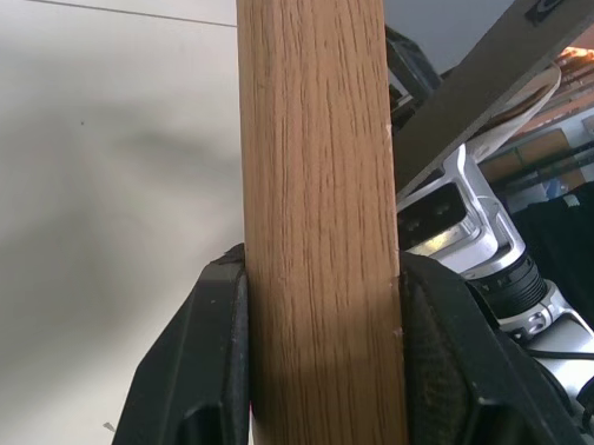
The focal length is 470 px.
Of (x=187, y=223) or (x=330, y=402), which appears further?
(x=187, y=223)

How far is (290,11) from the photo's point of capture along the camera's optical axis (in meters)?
0.087

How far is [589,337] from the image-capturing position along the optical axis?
0.342m

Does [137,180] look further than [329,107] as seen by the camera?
Yes

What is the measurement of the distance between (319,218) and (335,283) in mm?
12

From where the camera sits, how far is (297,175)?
0.271 ft

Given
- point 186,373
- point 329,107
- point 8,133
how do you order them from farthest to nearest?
point 8,133, point 329,107, point 186,373

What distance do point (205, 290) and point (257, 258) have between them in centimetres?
1.1

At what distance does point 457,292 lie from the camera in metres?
0.076

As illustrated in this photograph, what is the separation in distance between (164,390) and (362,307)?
3.5cm

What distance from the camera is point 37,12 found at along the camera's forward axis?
0.259m

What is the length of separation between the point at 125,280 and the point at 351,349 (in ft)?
0.647

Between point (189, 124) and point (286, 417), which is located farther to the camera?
point (189, 124)

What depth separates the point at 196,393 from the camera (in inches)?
2.34

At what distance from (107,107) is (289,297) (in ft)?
0.811

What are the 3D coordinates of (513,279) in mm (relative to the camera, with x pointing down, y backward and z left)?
(38, -316, -144)

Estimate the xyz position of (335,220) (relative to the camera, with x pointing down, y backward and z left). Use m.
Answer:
(0.000, -0.082, -0.007)

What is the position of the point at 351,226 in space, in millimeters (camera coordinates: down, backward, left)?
(1, -82, -9)

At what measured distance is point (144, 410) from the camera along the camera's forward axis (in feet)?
0.195

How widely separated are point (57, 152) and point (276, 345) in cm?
20.9

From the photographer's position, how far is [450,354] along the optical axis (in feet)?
0.209

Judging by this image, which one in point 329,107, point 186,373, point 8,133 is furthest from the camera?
point 8,133

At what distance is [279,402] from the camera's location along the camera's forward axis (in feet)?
0.258
